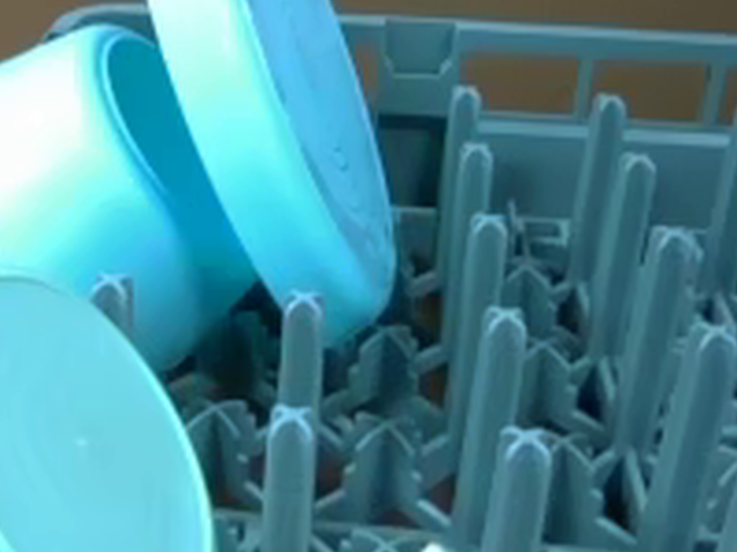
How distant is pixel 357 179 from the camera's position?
15.49 inches

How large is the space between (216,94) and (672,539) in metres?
0.180

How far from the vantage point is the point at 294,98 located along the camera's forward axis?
34.3cm

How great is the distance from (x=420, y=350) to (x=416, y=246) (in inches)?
2.93

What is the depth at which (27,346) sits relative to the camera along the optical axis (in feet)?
0.816

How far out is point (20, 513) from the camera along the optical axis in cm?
21.9

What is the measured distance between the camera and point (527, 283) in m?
0.479

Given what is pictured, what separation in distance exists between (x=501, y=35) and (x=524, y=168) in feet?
0.196

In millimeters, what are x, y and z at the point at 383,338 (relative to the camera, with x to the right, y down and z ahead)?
(3, 21, 420)

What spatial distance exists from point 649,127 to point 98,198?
0.878 ft

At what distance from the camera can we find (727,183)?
20.63 inches

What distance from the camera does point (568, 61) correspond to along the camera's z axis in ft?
1.765

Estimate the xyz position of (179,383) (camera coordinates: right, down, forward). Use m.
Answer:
(-0.063, 0.035, 0.399)

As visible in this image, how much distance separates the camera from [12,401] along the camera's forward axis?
0.767ft

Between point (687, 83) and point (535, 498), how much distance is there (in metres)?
0.280

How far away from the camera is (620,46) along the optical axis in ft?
1.653

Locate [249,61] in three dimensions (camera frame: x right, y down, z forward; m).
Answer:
(-0.032, -0.058, 0.319)
